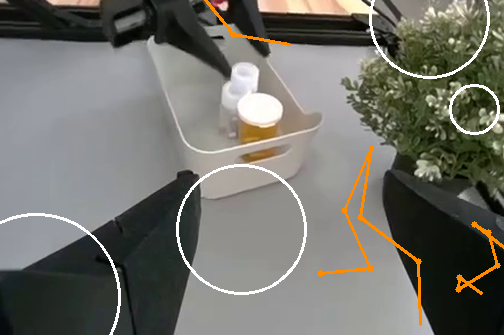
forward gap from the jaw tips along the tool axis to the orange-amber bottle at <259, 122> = 24 centimeters.
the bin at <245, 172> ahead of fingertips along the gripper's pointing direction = 21 centimeters.
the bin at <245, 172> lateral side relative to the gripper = Left.
